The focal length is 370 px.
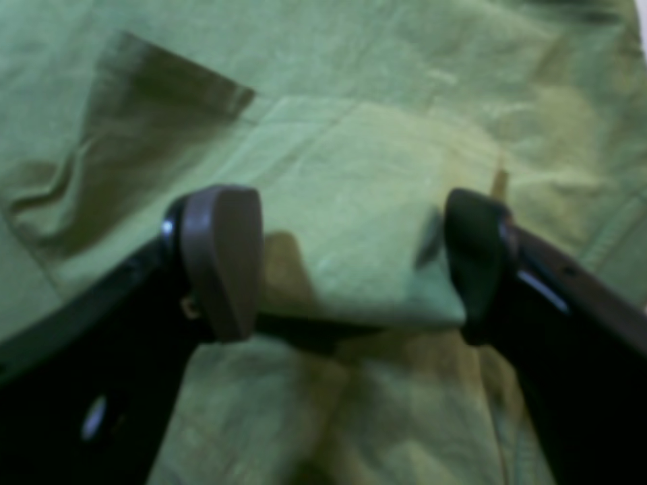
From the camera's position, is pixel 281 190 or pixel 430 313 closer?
pixel 430 313

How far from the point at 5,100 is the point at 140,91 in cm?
7.7

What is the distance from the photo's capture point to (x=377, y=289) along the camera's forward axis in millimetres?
93

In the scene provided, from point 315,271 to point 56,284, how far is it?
4.43 inches

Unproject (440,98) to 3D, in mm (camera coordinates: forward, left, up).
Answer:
(149, -48, 60)

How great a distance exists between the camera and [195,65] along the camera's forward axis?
0.142 meters

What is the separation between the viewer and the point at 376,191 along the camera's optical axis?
0.399 feet

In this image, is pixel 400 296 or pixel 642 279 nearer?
pixel 400 296

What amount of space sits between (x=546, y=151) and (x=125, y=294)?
0.493ft

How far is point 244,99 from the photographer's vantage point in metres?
0.152

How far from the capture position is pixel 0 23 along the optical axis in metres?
0.176

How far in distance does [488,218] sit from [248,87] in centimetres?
11.5

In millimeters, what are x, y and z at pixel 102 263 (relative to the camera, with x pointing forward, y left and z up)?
(149, 85, -8)

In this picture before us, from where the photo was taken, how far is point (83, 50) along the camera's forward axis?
0.170 m

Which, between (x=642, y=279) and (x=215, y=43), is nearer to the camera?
(x=642, y=279)

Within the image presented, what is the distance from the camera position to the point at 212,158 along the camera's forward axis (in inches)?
5.98

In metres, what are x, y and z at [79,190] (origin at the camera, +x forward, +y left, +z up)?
(0.148, 0.093, 0.020)

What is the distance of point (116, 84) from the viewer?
13.8cm

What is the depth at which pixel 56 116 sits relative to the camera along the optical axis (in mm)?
164

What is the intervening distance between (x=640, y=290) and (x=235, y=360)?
5.90 inches

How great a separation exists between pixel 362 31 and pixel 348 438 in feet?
0.537

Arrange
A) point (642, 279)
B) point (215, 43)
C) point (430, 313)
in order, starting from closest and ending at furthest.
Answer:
1. point (430, 313)
2. point (642, 279)
3. point (215, 43)

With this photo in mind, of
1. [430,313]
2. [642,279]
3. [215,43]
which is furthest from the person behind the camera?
[215,43]
